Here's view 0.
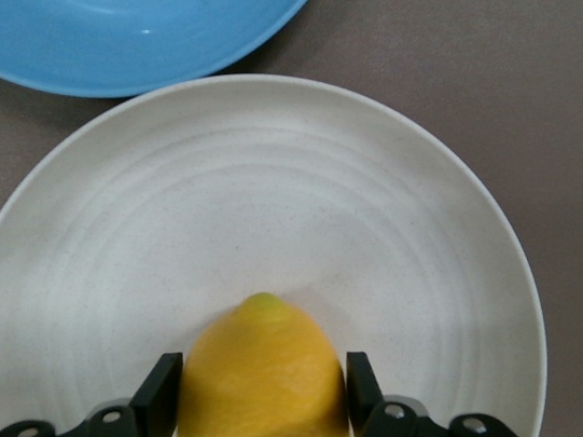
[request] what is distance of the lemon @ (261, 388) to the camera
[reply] Around 4.9 inches
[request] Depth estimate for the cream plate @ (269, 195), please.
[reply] Around 6.7 inches
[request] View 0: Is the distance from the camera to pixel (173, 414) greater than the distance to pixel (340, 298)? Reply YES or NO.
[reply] NO
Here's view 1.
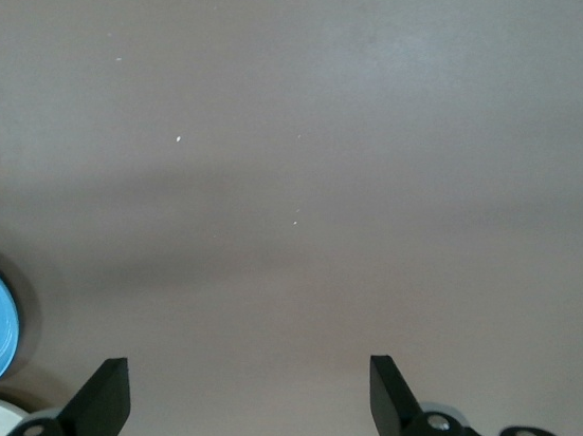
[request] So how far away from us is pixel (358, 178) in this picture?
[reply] Around 18.1 inches
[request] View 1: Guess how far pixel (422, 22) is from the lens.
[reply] Around 16.5 inches
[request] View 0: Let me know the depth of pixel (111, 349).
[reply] Around 6.9 inches
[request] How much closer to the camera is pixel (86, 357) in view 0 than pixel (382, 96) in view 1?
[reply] 10.4 inches
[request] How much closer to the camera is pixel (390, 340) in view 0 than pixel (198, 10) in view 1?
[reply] 9.2 inches
